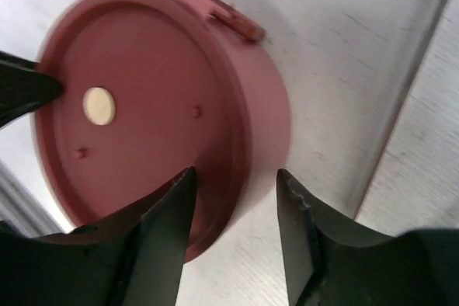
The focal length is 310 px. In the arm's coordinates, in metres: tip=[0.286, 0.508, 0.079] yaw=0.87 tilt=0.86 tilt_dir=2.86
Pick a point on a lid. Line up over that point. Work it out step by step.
Lid: at (166, 113)
Going straight down, the gripper lands at: (235, 176)
Error right in the picture ≈ -0.036 m
Error up in the picture ≈ 0.030 m
Picture right, in the arm's axes = (cos(yaw), sin(yaw)) = (cos(0.87), sin(0.87)) = (0.645, 0.764)
Picture up, in the arm's axes = (-sin(yaw), cos(yaw)) = (-0.764, 0.645)
Move = error right · picture right + error up · picture up = -0.036 · (0.645, 0.764) + 0.030 · (-0.764, 0.645) = (-0.046, -0.008) m
New position = tip + move = (0.286, 0.508) + (-0.046, -0.008) = (0.240, 0.500) m
Length of the move = √((-0.046)² + (-0.008)²) = 0.047 m
Lined up to begin with (within 0.02 m)? 0.047 ≥ 0.02, so no
